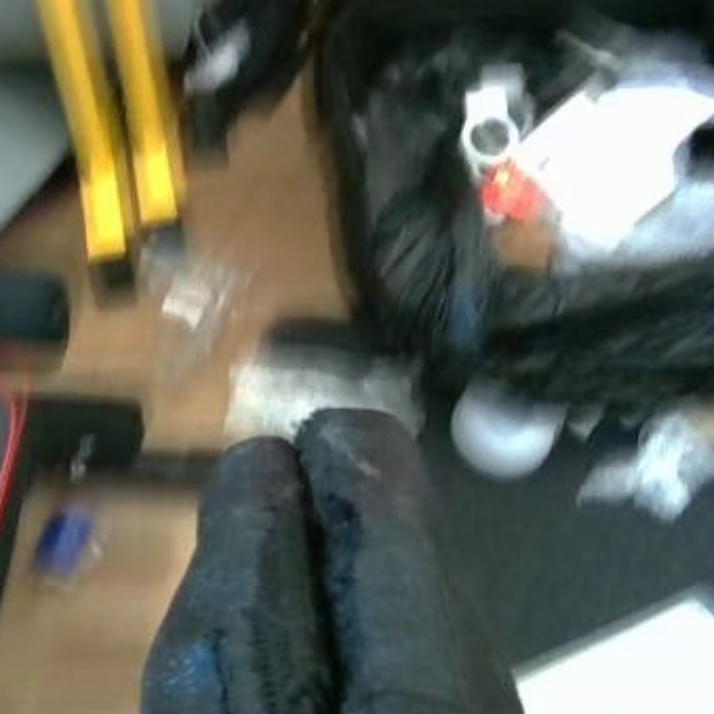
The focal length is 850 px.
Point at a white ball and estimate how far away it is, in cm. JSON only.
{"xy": [506, 437], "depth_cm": 87.4}
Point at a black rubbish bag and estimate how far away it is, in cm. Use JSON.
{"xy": [637, 338], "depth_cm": 85.7}
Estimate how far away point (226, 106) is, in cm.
124.7
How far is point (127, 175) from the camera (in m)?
1.16
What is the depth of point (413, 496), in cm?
7.8
